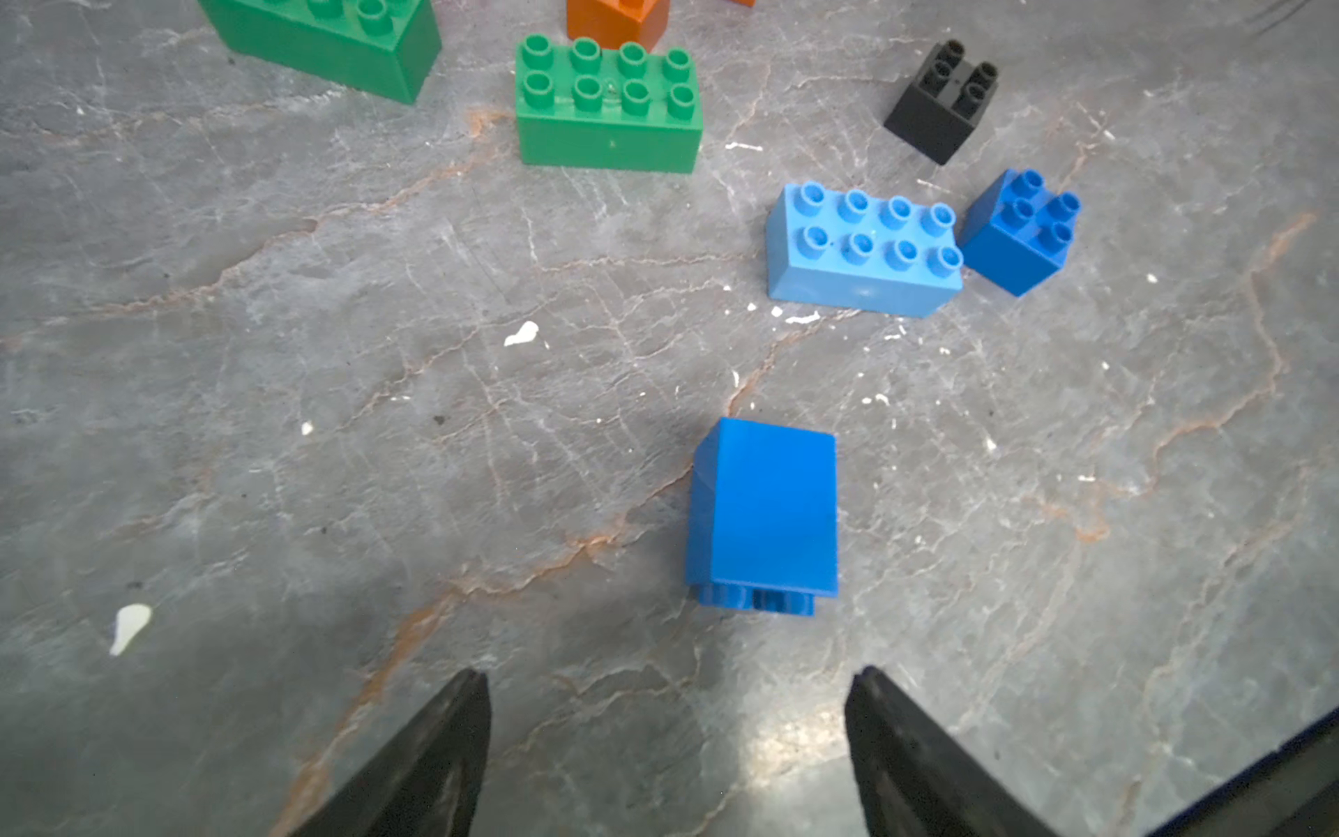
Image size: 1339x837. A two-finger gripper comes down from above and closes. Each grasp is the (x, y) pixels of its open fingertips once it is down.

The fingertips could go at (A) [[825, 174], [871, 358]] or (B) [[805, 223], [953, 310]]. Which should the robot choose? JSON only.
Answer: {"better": "A", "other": "finger_hits_object"}

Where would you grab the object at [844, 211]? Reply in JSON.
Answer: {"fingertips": [[746, 206], [956, 320]]}

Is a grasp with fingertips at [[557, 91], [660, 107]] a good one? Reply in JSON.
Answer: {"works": false, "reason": "too_narrow"}

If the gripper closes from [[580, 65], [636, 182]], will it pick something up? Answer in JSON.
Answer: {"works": true}

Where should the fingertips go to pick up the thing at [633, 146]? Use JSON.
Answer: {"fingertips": [[492, 125], [709, 112]]}

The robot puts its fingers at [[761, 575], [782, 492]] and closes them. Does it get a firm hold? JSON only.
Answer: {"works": false, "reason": "too_narrow"}

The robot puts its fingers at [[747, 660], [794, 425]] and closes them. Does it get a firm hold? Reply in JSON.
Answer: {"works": true}

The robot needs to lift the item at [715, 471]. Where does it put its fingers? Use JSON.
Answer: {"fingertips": [[694, 677], [735, 391]]}

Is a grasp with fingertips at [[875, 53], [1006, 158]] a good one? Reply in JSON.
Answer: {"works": true}

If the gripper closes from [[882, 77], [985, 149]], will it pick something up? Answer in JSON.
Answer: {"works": true}

